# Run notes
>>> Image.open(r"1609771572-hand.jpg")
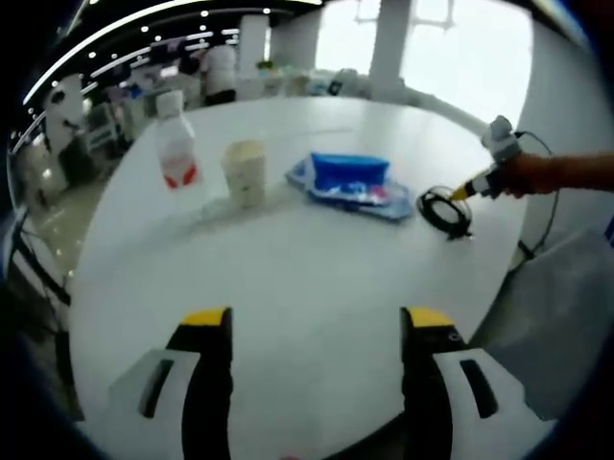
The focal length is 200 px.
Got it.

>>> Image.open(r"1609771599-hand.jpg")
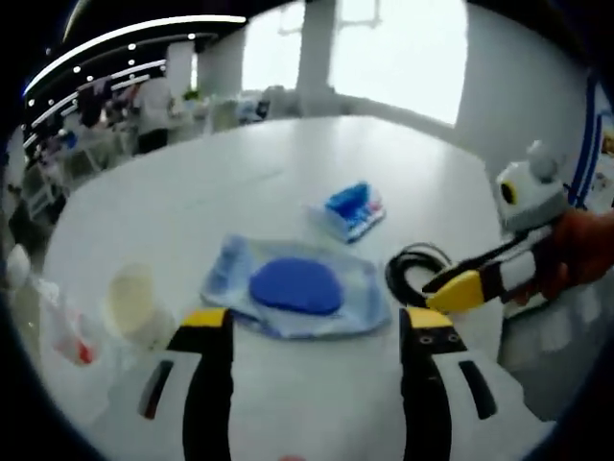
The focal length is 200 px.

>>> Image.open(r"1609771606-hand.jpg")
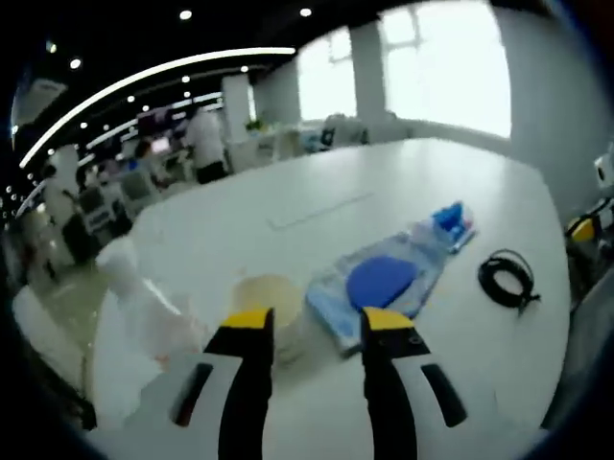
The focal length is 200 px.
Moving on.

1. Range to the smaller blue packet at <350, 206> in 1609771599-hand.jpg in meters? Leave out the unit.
0.342
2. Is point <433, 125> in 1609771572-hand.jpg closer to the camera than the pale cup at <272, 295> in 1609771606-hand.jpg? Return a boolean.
False
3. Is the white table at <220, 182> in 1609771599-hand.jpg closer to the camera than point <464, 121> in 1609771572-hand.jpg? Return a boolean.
True
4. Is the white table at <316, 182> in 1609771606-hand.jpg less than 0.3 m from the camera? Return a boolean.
False
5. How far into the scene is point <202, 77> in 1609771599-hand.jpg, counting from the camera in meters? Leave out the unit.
3.831
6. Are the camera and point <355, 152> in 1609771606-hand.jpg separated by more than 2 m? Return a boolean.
False
